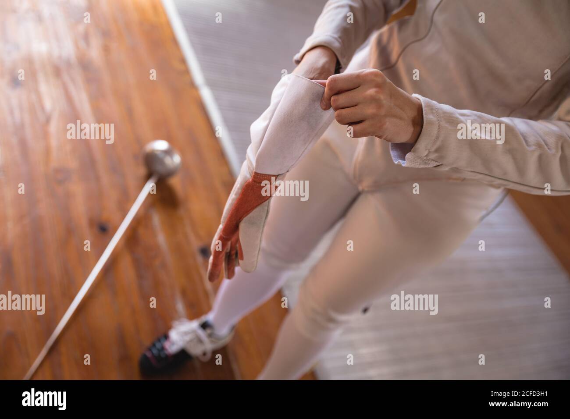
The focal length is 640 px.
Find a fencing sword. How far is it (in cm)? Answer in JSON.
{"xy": [157, 170], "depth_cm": 182.7}
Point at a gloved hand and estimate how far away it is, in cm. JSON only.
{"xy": [268, 168], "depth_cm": 104.7}
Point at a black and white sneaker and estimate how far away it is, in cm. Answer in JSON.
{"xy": [182, 346], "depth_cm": 156.7}
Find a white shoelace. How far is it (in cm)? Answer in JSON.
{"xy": [190, 339], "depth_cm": 156.4}
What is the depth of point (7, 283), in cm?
155.0
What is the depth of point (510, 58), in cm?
106.1
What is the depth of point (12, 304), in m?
1.551
